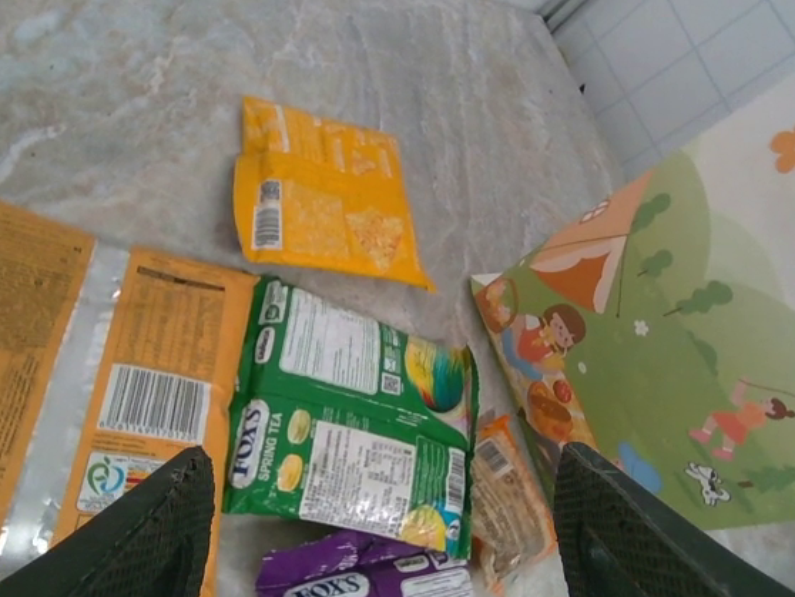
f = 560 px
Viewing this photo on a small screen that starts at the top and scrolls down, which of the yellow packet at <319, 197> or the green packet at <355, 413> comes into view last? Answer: The green packet
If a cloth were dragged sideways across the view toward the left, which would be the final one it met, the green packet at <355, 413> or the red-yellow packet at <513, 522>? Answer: The green packet
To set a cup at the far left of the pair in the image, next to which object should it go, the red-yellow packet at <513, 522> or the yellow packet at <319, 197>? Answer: The yellow packet
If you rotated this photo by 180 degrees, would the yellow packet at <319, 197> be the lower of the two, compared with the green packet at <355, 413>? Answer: Yes
